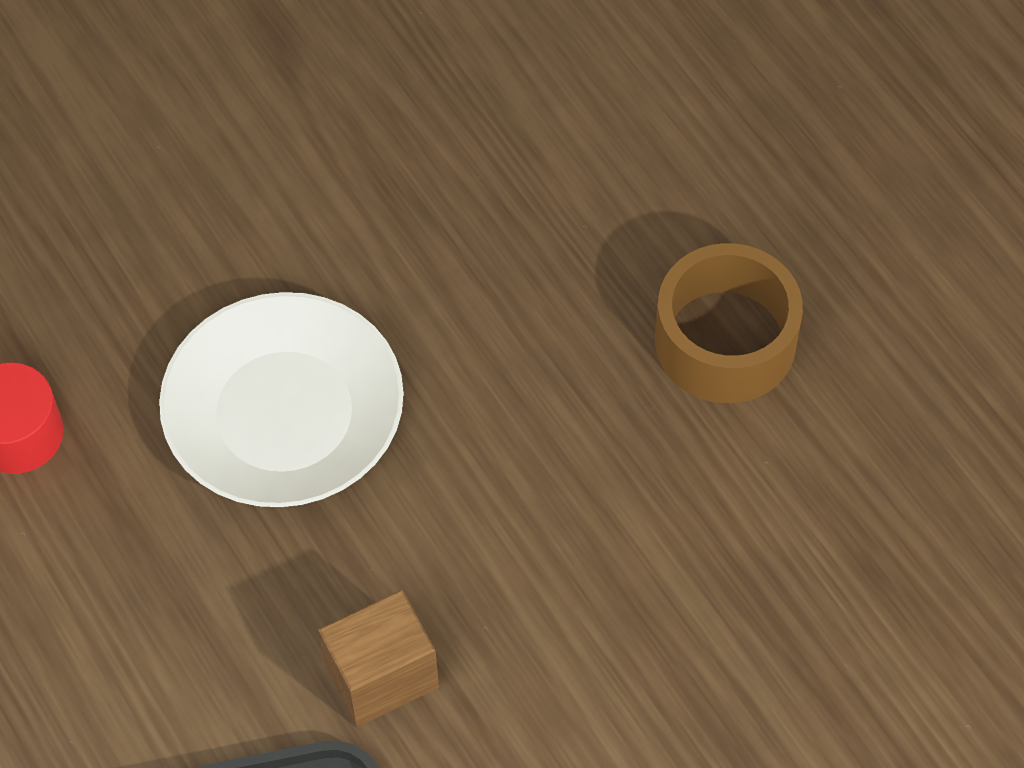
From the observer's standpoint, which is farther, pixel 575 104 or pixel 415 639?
pixel 575 104

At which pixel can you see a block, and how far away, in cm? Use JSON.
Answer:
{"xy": [379, 658], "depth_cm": 149.0}

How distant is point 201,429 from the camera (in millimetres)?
1625

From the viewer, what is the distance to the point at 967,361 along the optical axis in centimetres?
165.5

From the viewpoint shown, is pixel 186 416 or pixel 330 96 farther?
pixel 330 96

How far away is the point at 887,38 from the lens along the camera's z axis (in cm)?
178.2

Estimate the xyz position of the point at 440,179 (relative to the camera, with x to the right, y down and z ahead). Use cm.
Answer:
(-5.0, -14.2, 172.8)

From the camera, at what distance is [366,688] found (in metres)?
1.490

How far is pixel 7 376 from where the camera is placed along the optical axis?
160.6cm

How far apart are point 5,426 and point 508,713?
0.369 m

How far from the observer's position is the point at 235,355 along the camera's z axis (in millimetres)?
1653

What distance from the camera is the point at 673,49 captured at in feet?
5.837

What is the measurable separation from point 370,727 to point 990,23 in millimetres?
685

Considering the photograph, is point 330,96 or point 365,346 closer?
point 365,346

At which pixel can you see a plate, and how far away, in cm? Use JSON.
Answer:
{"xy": [281, 399], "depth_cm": 164.2}

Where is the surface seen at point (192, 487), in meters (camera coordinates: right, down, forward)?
(-0.207, 0.067, 1.616)

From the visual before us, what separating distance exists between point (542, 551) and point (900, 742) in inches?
10.00

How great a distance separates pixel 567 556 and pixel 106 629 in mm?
295

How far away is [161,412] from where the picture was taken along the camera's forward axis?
1.616 m
